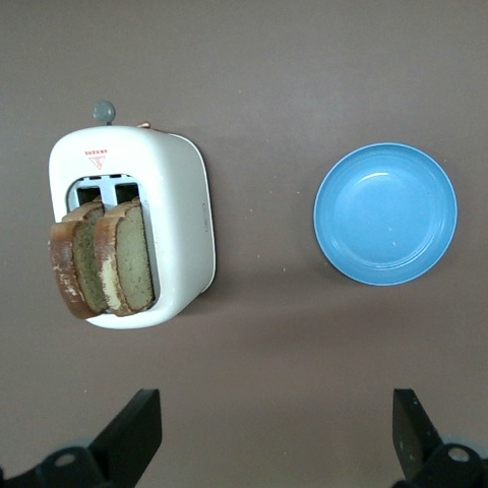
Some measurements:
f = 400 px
fingertip centering move for the blue plate located at [384, 210] (meters)	0.126 to the right and 0.080 up
TCP advance needed to reach the tan bread slice located at [72, 234] (meters)	0.201
TCP line-up move for the tan bread slice located at [72, 234] (meters)	0.202 to the left and 0.058 up
forward gap from fingertips along the gripper's pointing direction to the blue plate located at [384, 210] (meters)	0.408
